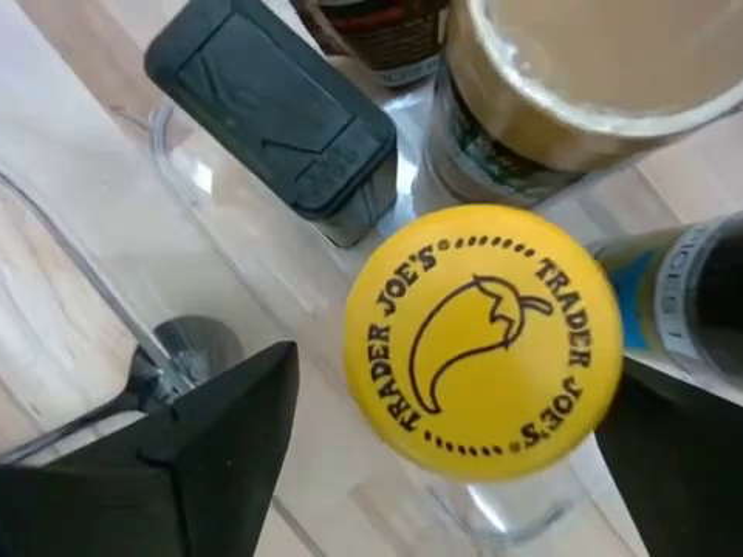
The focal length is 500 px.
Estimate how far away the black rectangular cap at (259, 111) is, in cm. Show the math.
Actual span ≈ 3.0 cm
Endpoints: (226, 148), (315, 51)
Span in the image = √((315 - 226)² + (148 - 51)²) = 132 px
Depth = focal length × actual span / span in the image = 500 × 3.0 / 132 = 11.4 cm
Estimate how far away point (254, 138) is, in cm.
11.3
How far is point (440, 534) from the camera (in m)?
0.198
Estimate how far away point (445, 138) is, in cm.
14.1
